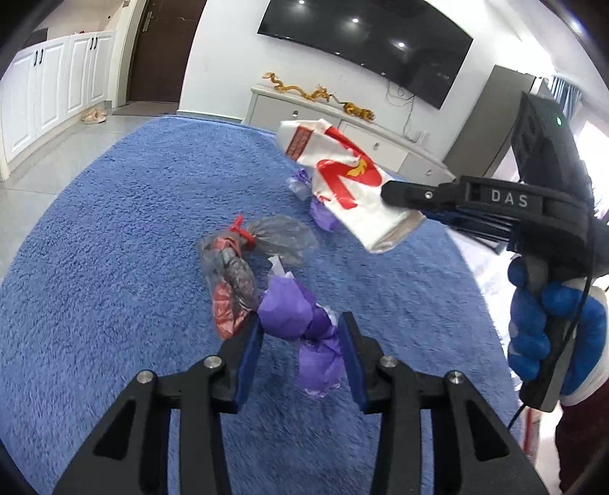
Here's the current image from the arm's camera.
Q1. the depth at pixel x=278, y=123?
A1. 1.344 metres.

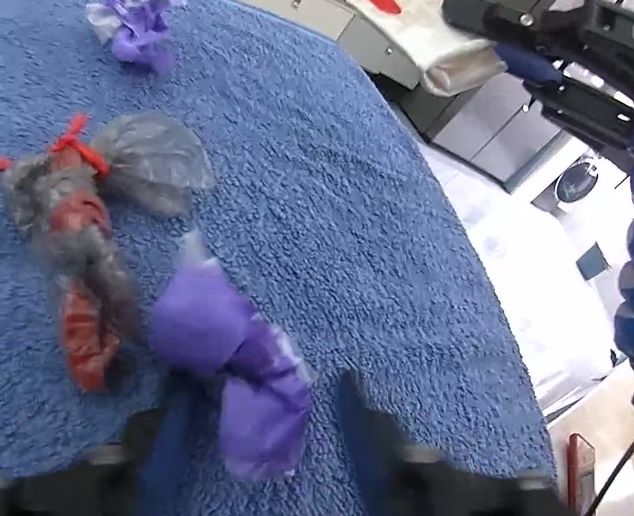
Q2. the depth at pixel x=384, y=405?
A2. 0.178 metres.

